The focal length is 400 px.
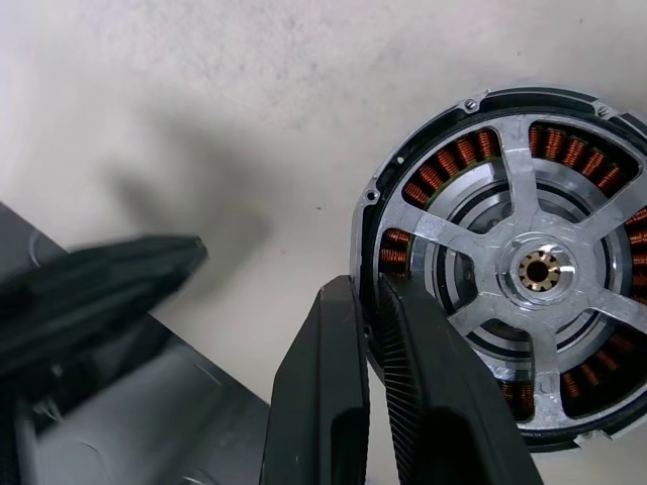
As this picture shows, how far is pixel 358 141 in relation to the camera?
0.509 ft

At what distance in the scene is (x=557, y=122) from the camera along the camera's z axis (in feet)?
0.28

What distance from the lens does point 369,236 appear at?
9.6cm

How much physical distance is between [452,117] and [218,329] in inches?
5.01

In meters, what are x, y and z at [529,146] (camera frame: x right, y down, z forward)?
(0.049, -0.022, 0.091)

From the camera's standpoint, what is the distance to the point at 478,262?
8.9 centimetres

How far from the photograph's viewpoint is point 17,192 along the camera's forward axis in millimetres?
209

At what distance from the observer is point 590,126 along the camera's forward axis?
0.09 metres

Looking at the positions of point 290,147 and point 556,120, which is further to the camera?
point 290,147

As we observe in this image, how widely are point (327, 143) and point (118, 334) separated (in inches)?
4.07

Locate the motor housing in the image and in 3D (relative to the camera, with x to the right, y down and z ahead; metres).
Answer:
(511, 274), at (0.042, 0.007, 0.087)

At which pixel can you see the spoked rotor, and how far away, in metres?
(536, 271), 0.087 metres

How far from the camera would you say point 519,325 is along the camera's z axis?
0.09 meters

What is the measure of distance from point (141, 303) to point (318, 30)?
0.13 m

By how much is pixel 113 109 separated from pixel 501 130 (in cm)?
18.2

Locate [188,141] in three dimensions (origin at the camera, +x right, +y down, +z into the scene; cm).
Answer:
(-5.9, -4.6, 18.1)

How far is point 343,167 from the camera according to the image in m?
0.16
